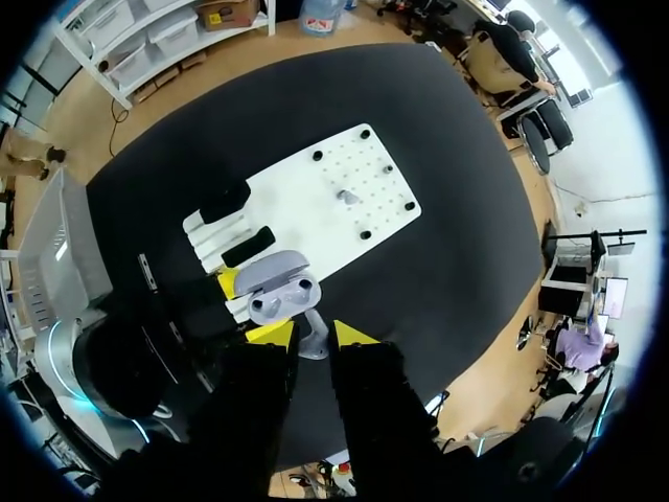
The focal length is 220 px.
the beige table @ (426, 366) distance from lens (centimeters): no beige table in view
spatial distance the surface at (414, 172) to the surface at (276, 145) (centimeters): 20.7
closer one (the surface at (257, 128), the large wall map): not found
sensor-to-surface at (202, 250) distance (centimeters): 25.0
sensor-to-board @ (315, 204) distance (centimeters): 27.5
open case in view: yes
